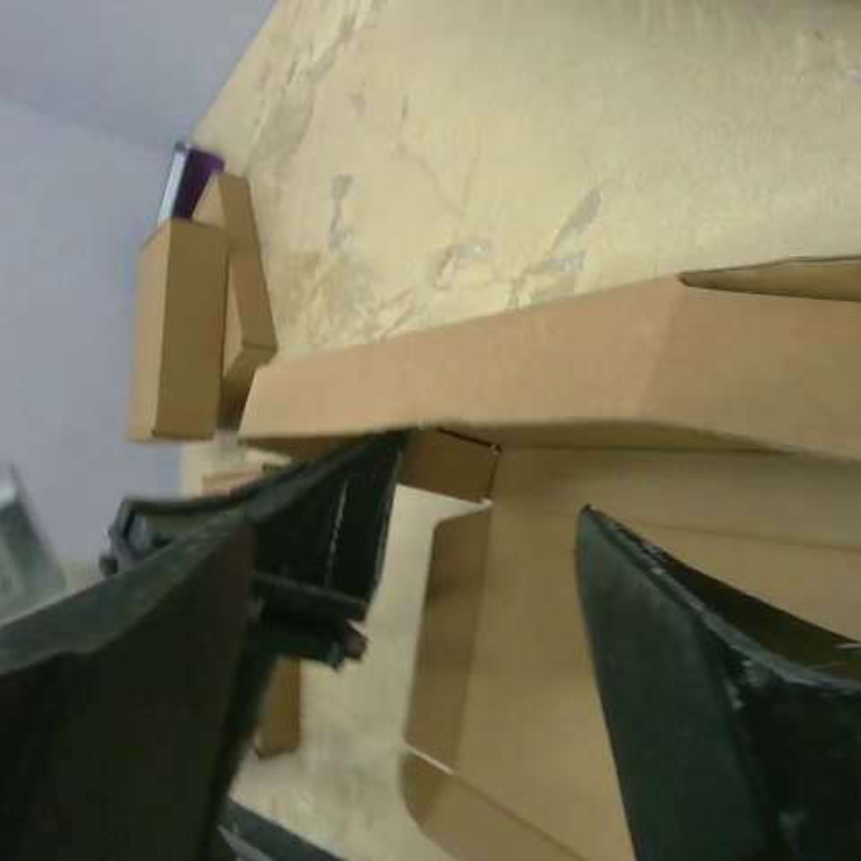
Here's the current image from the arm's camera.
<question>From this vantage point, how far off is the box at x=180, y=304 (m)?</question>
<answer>0.569 m</answer>
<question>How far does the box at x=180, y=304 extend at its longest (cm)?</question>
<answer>17.9 cm</answer>
